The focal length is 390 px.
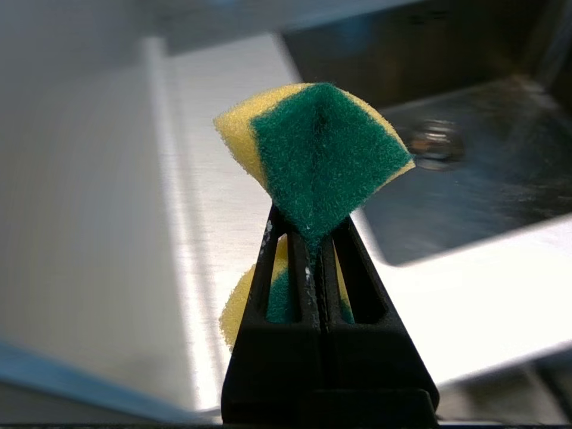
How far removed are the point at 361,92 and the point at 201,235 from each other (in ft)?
1.587

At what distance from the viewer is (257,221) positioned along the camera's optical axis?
384mm

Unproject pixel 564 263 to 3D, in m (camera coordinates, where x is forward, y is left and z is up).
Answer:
(0.339, -0.239, -0.042)

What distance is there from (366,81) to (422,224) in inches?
10.67

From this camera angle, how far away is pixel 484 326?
0.311 metres

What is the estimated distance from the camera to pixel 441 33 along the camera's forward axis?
648mm

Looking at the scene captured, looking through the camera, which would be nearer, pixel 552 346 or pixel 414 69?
pixel 552 346

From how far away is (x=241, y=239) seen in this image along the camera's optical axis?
369 mm

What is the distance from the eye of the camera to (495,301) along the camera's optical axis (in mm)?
322

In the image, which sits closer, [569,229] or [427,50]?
[569,229]

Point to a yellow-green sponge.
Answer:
(317, 160)

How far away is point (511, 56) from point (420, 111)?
0.183 meters

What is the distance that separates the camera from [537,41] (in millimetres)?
708

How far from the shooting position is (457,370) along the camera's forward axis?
294mm

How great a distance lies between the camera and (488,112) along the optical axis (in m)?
0.749

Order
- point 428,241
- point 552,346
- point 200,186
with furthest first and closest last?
1. point 428,241
2. point 200,186
3. point 552,346

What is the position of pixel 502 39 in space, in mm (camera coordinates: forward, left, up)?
(688, -377, 306)

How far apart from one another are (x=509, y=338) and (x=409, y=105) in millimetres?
561
